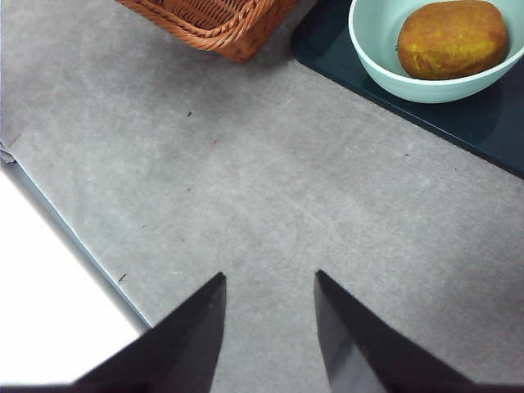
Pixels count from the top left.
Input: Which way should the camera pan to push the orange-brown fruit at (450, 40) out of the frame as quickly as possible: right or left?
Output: Left
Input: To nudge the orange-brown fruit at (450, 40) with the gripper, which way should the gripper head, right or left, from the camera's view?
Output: Right
